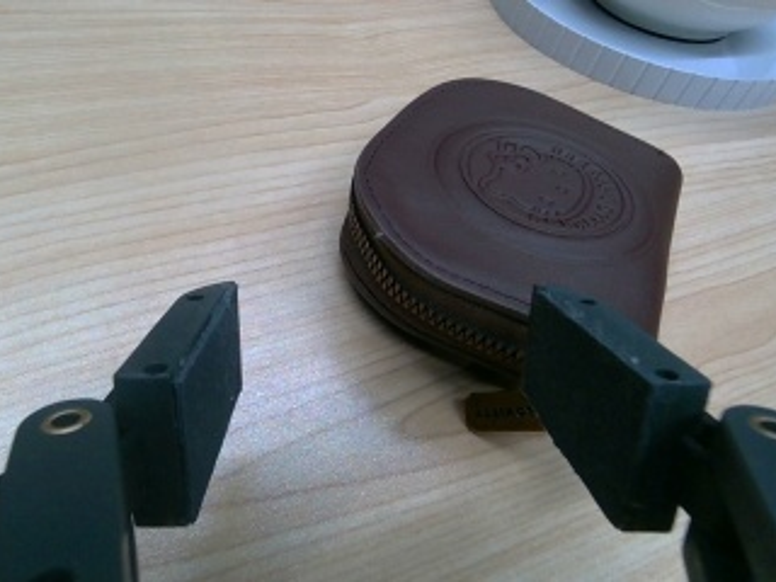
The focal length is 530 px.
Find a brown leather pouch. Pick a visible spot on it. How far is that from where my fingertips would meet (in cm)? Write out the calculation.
Where the fingertips would meet: at (377, 326), depth ≈ 11.4 cm
Brown leather pouch: at (512, 200), depth ≈ 13.8 cm
Ahead = object depth - fingertip depth = 13.8 - 11.4 = 2.4 cm
Right of the fingertips ≈ 3.8 cm
Down from the fingertips ≈ -3.1 cm
Straight-line distance = √(ahead² + right² + down²) = √(2.4² + 3.8² + (-3.1)²) = 5.5 cm
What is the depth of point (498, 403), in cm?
12.9
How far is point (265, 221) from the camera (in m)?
0.167
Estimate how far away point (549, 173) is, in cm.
14.8
